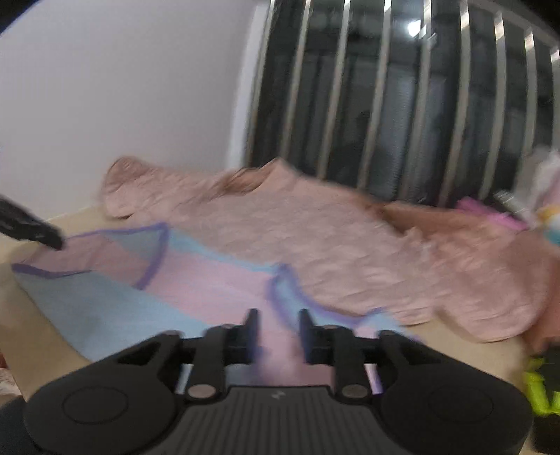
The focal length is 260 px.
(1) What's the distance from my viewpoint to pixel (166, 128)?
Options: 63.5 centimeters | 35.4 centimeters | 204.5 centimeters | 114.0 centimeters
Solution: 63.5 centimeters
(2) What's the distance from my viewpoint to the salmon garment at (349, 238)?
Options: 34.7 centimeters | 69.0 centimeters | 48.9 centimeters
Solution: 48.9 centimeters
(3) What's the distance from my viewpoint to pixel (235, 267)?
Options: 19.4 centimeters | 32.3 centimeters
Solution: 32.3 centimeters
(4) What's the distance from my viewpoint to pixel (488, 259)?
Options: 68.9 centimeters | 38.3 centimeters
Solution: 38.3 centimeters
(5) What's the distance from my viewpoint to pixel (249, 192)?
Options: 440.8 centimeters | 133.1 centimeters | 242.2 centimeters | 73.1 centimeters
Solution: 73.1 centimeters
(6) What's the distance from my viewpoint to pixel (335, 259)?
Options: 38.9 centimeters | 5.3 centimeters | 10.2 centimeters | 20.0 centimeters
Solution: 38.9 centimeters
